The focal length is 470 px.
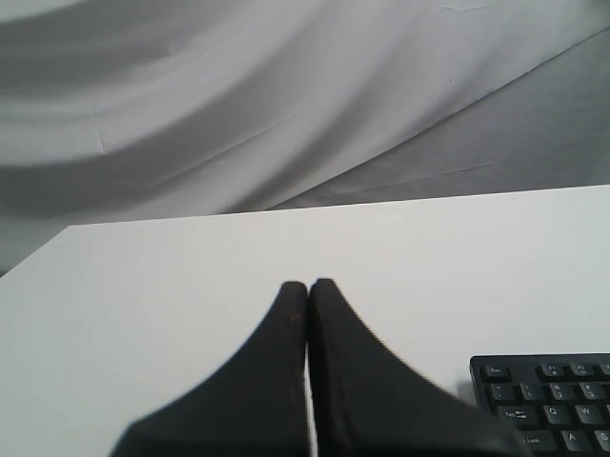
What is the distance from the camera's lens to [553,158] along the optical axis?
1096 mm

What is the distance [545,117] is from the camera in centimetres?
105.9

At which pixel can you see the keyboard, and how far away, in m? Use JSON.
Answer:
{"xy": [553, 400], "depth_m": 0.297}

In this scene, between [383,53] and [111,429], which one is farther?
[383,53]

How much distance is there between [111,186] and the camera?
3.853 ft

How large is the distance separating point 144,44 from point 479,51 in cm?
73.0

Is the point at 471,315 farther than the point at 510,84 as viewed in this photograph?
No

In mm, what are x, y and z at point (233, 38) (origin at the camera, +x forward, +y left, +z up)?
(1039, 155, 372)

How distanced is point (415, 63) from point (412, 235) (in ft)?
1.99

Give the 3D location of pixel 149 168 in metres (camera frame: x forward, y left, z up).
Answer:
(1.159, 0.380, 0.095)

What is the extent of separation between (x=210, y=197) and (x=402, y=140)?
0.50 meters

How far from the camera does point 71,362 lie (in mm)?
442

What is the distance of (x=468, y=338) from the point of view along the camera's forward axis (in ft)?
1.29

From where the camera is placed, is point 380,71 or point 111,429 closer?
point 111,429

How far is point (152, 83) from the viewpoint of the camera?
1.08m

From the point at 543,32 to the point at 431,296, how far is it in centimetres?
79.2

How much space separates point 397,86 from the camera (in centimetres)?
106.2

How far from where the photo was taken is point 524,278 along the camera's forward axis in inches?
17.91
